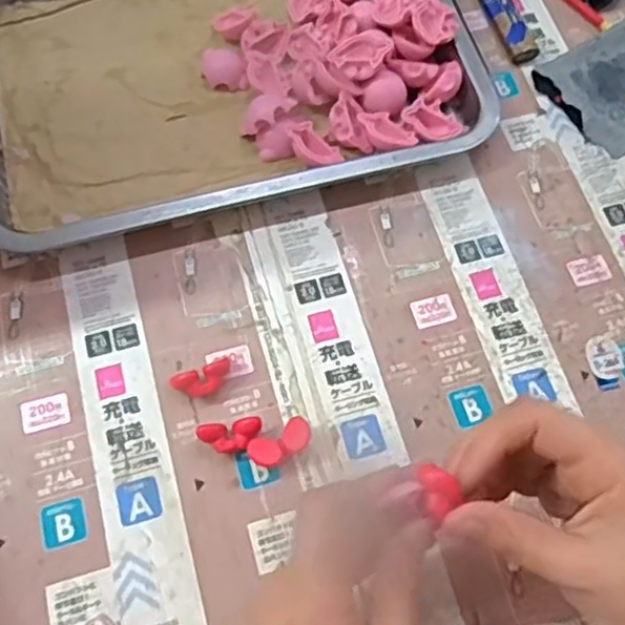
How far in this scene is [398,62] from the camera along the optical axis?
41.8 cm

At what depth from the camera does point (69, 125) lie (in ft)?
1.36

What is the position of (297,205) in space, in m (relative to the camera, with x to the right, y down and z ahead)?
(-0.009, -0.063, 0.406)

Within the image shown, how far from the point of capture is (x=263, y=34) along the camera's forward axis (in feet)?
1.40

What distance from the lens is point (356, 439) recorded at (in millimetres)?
360

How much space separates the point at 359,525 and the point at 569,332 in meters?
0.18

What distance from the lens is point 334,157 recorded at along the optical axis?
1.337ft

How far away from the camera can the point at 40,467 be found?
0.35m

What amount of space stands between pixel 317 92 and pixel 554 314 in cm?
19.0

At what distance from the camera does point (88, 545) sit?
0.34m

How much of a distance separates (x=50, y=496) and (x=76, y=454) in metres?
0.02

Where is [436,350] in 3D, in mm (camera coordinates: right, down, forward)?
(67, 20, 380)

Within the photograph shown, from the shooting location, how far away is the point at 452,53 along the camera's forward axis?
0.43 metres

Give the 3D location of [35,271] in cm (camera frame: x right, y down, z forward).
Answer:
(-15.4, -2.3, 38.5)

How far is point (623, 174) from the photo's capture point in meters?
0.42

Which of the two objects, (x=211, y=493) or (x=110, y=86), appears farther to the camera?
(x=110, y=86)

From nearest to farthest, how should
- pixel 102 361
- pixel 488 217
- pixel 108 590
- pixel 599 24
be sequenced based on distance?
pixel 108 590 → pixel 102 361 → pixel 488 217 → pixel 599 24

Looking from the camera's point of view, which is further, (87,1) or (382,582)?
(87,1)

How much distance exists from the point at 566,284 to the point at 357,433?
0.490ft

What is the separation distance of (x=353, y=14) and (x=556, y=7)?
14.5cm

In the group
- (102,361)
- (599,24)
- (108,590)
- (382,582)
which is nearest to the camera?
(382,582)

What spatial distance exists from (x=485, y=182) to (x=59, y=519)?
300mm

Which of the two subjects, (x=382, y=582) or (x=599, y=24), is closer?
(x=382, y=582)
